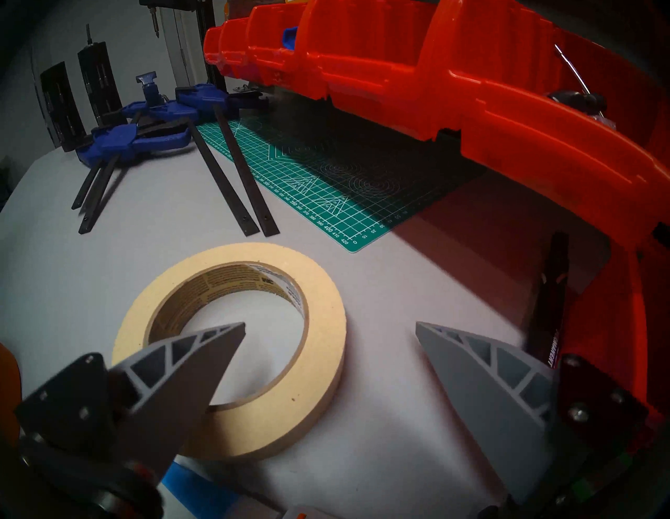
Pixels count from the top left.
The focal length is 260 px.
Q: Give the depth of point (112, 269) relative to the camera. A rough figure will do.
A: about 18 centimetres
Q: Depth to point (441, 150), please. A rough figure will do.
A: about 31 centimetres
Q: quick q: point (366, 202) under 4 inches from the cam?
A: nope
